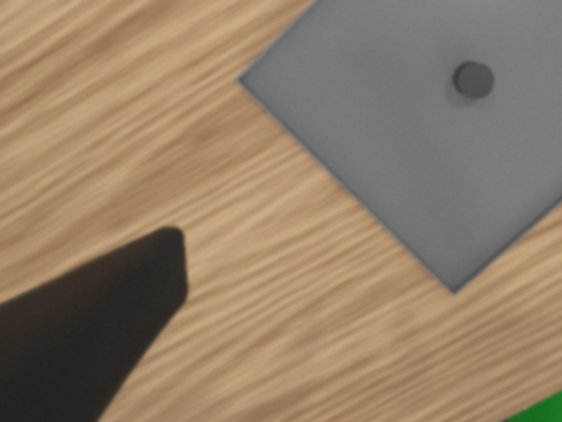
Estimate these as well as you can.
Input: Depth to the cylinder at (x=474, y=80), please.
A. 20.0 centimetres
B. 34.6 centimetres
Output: B
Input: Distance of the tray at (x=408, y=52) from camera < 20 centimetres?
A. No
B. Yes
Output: A
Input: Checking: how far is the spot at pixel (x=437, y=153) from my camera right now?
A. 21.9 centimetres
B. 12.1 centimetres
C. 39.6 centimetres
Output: C
